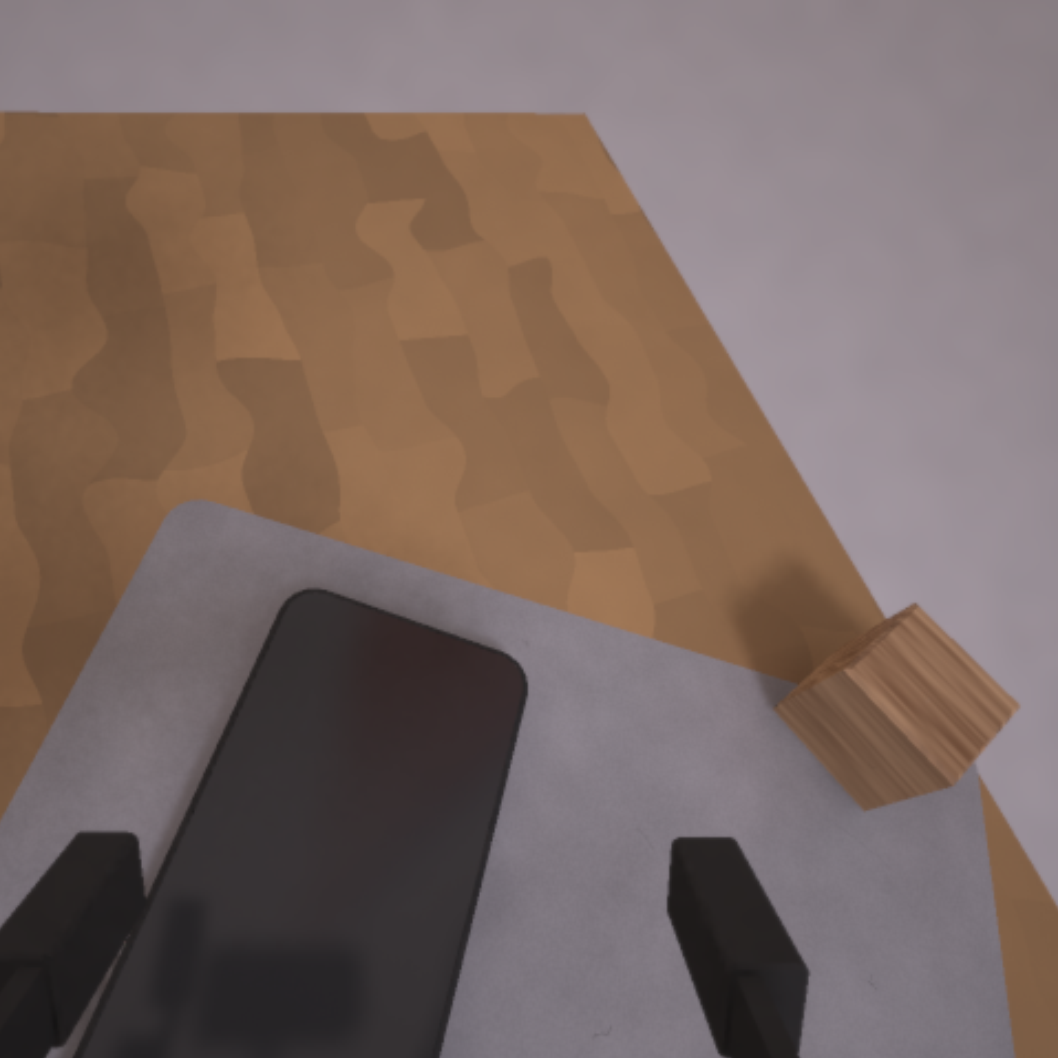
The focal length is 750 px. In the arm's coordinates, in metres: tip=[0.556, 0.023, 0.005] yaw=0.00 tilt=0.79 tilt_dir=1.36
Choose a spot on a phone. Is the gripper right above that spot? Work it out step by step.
Phone: pixel (305, 906)
Spot straight below the gripper: (367, 904)
Offset right in the image ≈ -0.014 m
Offset up in the image ≈ 0.000 m
Image right, in the arm's axes = (cos(yaw), sin(yaw)) = (cos(0.00), sin(0.00)) = (1.000, 0.000)
Image up, in the arm's axes = (-sin(yaw), cos(yaw)) = (0.000, 1.000)
Move = offset right · image right + offset up · image up = -0.014 · (1.000, 0.000) + 0.000 · (0.000, 1.000) = (-0.014, 0.000) m
Target = tip + move = (0.556, 0.023) + (-0.014, 0.000) = (0.542, 0.023) m
Distance to move = √((-0.014)² + 0.000²) = 0.014 m
Lined up (within 0.02 m)? 0.014 < 0.02, so yes
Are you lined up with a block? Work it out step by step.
Block: pixel (897, 712)
Spot straight below the gripper: (367, 904)
Offset right in the image ≈ 0.126 m
Offset up in the image ≈ 0.045 m
Image right, in the arm's axes = (cos(yaw), sin(yaw)) = (cos(0.00), sin(0.00)) = (1.000, 0.000)
Image up, in the arm's axes = (-sin(yaw), cos(yaw)) = (0.000, 1.000)
Move = offset right · image right + offset up · image up = 0.126 · (1.000, 0.000) + 0.045 · (0.000, 1.000) = (0.126, 0.045) m
Target = tip + move = (0.556, 0.023) + (0.126, 0.045) = (0.682, 0.068) m
Distance to move = √(0.126² + 0.045²) = 0.134 m
Lined up (within 0.02 m)? 0.134 ≥ 0.02, so no
